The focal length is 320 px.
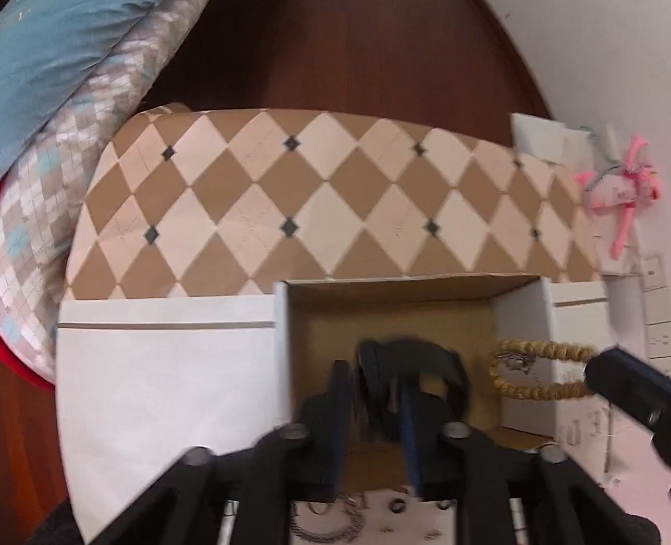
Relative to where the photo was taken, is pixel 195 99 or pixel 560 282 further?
pixel 195 99

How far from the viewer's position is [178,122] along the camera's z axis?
27.6cm

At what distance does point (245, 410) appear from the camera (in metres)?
0.218

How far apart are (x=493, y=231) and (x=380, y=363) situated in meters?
0.227

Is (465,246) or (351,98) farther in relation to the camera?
(351,98)

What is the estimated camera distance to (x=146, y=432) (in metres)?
0.202

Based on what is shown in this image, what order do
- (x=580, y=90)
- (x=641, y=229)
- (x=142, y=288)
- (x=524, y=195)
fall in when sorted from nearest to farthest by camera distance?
(x=142, y=288) < (x=524, y=195) < (x=641, y=229) < (x=580, y=90)

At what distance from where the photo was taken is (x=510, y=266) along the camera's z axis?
27.3 cm

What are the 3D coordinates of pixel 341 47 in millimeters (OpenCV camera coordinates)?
(-2, -816, 956)

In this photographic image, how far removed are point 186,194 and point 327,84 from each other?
2.729 ft

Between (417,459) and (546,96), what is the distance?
134.6 cm

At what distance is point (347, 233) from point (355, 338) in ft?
0.281

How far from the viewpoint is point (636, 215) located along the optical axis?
1.810 ft

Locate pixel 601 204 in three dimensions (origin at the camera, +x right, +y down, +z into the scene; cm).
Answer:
(67.0, -18.5, 59.4)

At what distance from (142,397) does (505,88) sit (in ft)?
4.749

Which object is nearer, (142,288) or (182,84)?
(142,288)

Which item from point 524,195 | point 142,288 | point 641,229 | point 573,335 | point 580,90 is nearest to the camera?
point 142,288

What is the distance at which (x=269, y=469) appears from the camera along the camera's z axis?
0.206 feet

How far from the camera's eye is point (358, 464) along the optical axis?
0.186m

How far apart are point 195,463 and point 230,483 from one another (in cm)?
1.0

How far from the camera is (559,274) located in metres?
0.278

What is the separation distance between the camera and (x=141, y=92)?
1.112ft

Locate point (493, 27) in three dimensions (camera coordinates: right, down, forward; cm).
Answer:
(75.5, -126.7, 112.3)
